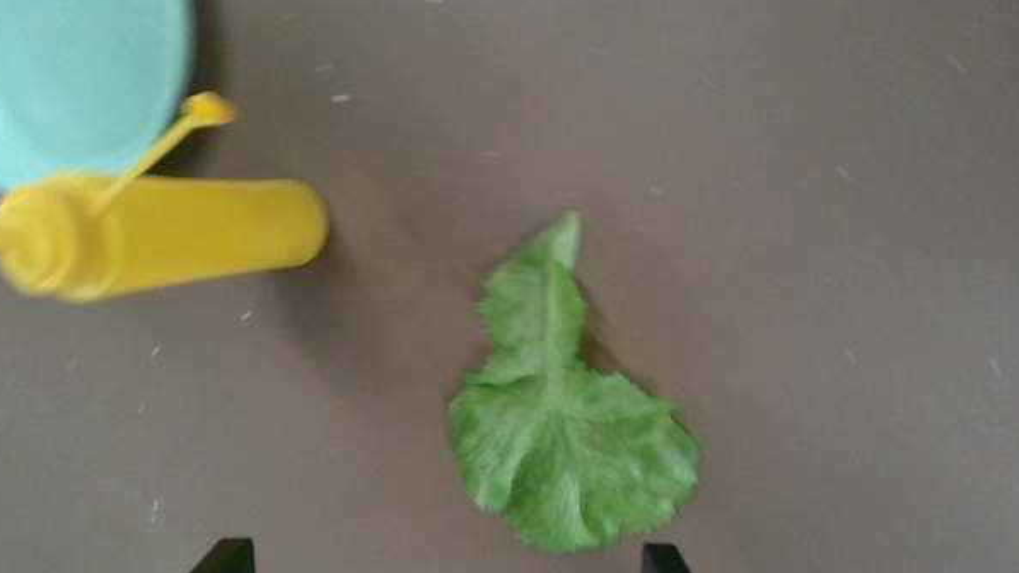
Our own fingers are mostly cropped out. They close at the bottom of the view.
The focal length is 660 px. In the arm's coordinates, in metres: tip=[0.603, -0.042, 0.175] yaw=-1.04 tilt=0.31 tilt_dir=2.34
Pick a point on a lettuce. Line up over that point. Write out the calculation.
Lettuce: pixel (565, 454)
Where the gripper would land: (571, 379)
Offset right in the picture ≈ -0.004 m
Offset up in the picture ≈ -0.041 m
Picture right, in the arm's axes = (cos(yaw), sin(yaw)) = (cos(-1.04), sin(-1.04)) = (0.506, -0.862)
Picture up, in the arm's axes = (-sin(yaw), cos(yaw)) = (0.862, 0.506)
Move = offset right × picture right + offset up × picture up = -0.004 × (0.506, -0.862) + (-0.041) × (0.862, 0.506) = (-0.037, -0.017) m
New position = tip + move = (0.603, -0.042) + (-0.037, -0.017) = (0.566, -0.059) m
Length of the move = √((-0.037)² + (-0.017)²) = 0.041 m
Lined up before the move (within 0.02 m)? 0.041 ≥ 0.02, so no
